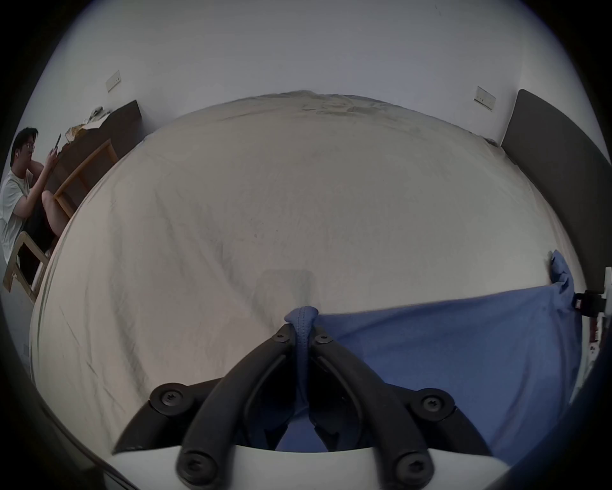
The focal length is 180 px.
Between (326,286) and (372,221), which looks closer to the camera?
(326,286)

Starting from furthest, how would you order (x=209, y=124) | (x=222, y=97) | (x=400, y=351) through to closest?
(x=222, y=97) > (x=209, y=124) > (x=400, y=351)

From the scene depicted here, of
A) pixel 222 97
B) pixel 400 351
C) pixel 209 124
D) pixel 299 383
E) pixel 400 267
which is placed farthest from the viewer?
pixel 222 97

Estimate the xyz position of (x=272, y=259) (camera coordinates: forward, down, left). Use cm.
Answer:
(15.0, 1.2, 2.8)

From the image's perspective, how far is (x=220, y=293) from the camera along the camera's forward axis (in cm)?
13.2

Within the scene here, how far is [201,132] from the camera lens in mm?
380

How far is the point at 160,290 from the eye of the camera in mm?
129

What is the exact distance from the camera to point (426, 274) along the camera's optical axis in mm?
140

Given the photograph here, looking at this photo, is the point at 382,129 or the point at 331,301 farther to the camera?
the point at 382,129

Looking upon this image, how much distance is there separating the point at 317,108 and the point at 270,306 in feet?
1.90

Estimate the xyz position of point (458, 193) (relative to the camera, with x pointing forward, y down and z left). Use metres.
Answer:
(0.217, -0.085, -0.246)

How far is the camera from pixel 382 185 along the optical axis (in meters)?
0.21

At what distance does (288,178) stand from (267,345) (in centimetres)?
19.4

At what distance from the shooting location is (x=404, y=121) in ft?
1.44

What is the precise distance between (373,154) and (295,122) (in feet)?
0.71

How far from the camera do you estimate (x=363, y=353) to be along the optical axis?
111mm

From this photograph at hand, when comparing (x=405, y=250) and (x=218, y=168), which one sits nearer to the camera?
(x=405, y=250)

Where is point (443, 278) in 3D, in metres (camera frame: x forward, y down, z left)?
(0.137, 0.031, -0.128)

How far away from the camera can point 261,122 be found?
1.252ft

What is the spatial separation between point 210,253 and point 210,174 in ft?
0.49

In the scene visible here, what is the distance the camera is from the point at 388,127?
1.220ft

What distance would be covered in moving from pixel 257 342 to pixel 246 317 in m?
0.02

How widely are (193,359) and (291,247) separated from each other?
123 millimetres
